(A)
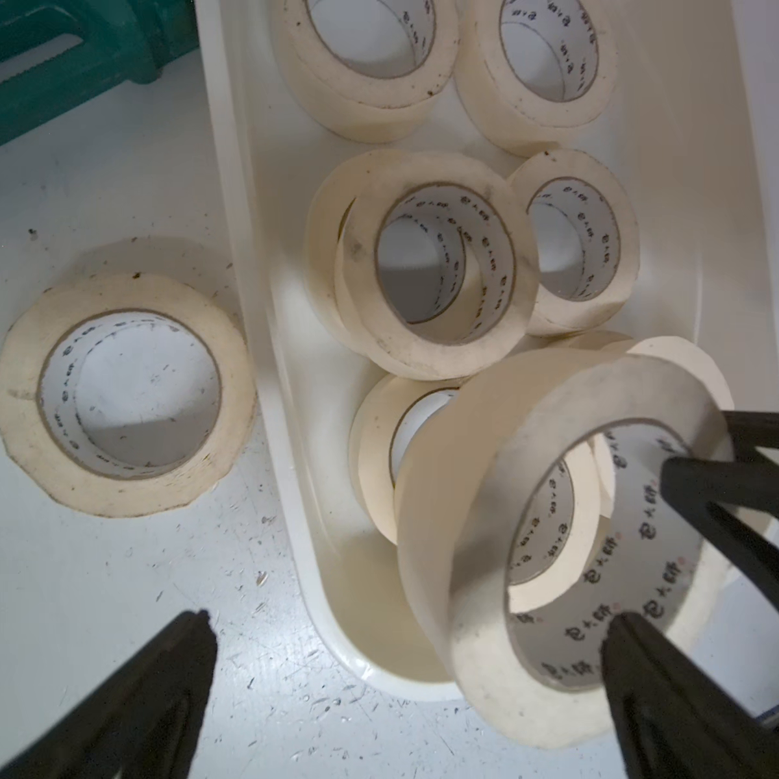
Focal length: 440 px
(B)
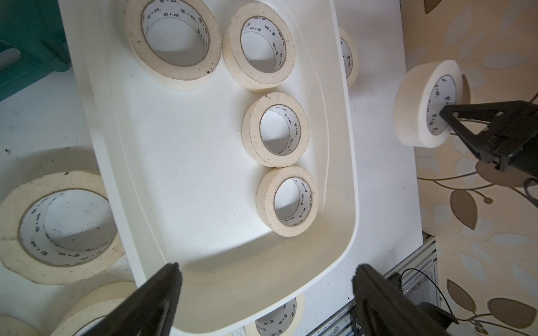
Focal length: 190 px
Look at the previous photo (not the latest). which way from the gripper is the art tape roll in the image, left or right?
left
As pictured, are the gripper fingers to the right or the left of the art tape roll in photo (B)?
left
